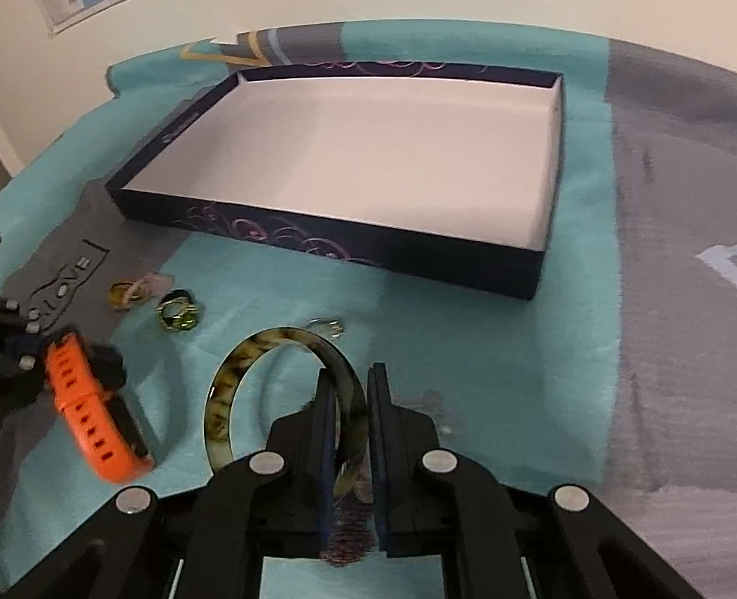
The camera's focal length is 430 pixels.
pixel (404, 340) range from camera (centimetres) = 19
pixel (59, 164) z-depth (centimetres) = 40
farther item, pixel (623, 63) vs pixel (120, 378) = pixel (623, 63)
closest between pixel (78, 50) and pixel (375, 193) = pixel (375, 193)
depth at pixel (401, 63) (centimetres) = 30
Euclidean distance pixel (401, 63) to pixel (404, 340) (centimetres) = 23
